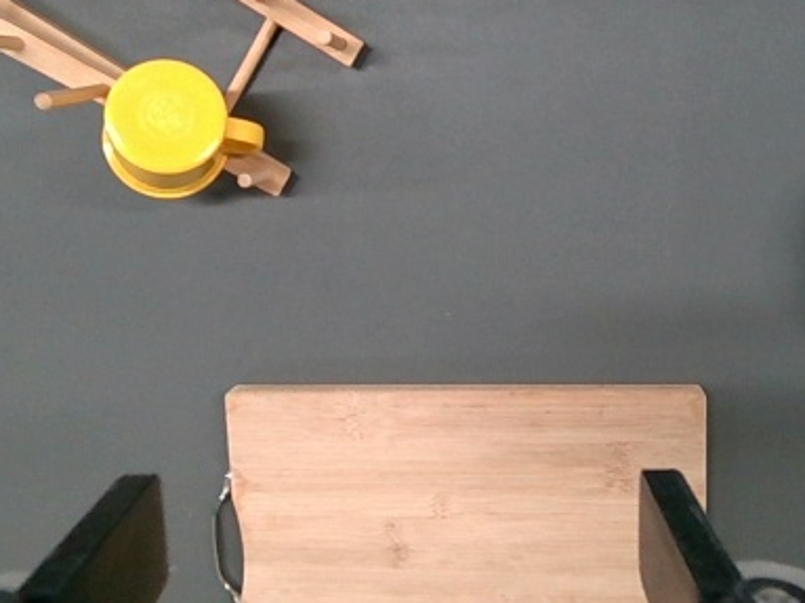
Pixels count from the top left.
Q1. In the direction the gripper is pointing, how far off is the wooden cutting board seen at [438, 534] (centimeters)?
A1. 38.8 cm

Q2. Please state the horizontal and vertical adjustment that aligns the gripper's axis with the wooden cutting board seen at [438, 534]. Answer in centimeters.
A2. 0.3 cm left, 19.5 cm down

